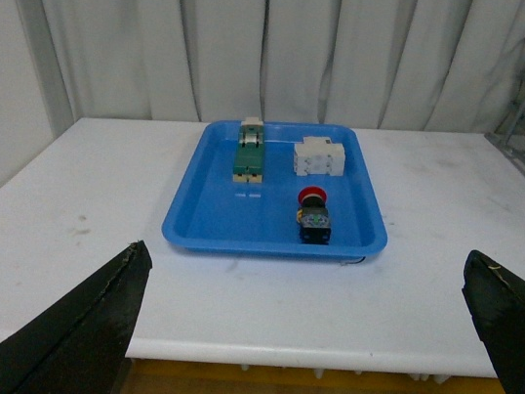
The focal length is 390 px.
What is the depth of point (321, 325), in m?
0.39
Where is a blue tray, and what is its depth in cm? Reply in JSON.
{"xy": [219, 213], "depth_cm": 52.7}
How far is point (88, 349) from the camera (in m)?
0.07
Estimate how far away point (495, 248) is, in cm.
48.2
